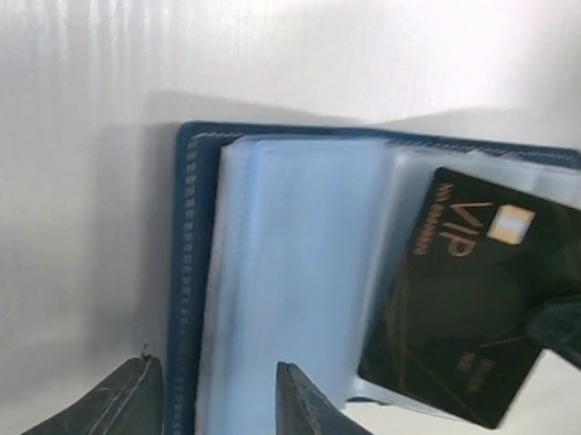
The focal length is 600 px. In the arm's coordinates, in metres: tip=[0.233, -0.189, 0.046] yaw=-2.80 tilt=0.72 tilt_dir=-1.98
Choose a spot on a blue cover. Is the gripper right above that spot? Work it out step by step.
Blue cover: pixel (200, 140)
Spot straight below the gripper: (163, 322)
Error right in the picture ~ 0.011 m
Error up in the picture ~ 0.052 m
Picture right, in the arm's axes = (cos(yaw), sin(yaw)) = (cos(-2.80), sin(-2.80)) = (-0.942, -0.335)
Picture up, in the arm's axes = (-sin(yaw), cos(yaw)) = (0.335, -0.942)
Move = error right * picture right + error up * picture up = 0.011 * (-0.942, -0.335) + 0.052 * (0.335, -0.942) = (0.007, -0.053) m
New position = tip + move = (0.233, -0.189) + (0.007, -0.053) = (0.240, -0.242) m
Length of the move = sqrt(0.007**2 + (-0.053)**2) = 0.053 m
Lined up (within 0.02 m)? 0.053 >= 0.02, so no
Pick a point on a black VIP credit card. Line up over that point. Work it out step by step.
Black VIP credit card: pixel (493, 249)
Spot straight below the gripper: (163, 322)
Error right in the picture ~ 0.100 m
Error up in the picture ~ 0.016 m
Picture right, in the arm's axes = (cos(yaw), sin(yaw)) = (cos(-2.80), sin(-2.80)) = (-0.942, -0.335)
Picture up, in the arm's axes = (-sin(yaw), cos(yaw)) = (0.335, -0.942)
Move = error right * picture right + error up * picture up = 0.100 * (-0.942, -0.335) + 0.016 * (0.335, -0.942) = (-0.089, -0.049) m
New position = tip + move = (0.233, -0.189) + (-0.089, -0.049) = (0.144, -0.238) m
Length of the move = sqrt((-0.089)**2 + (-0.049)**2) = 0.102 m
Lined up already (within 0.02 m)? 0.102 >= 0.02, so no
